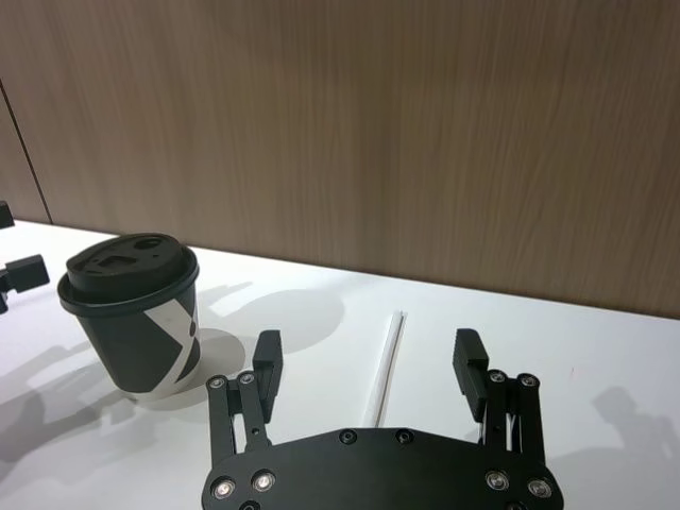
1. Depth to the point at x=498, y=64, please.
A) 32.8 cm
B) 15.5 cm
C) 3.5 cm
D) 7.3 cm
A
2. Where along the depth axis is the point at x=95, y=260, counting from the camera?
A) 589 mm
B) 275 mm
B
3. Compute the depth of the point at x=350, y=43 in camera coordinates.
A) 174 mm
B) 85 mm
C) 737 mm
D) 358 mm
D
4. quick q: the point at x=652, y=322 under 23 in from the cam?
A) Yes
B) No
A
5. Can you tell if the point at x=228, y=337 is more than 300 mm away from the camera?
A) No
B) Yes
B
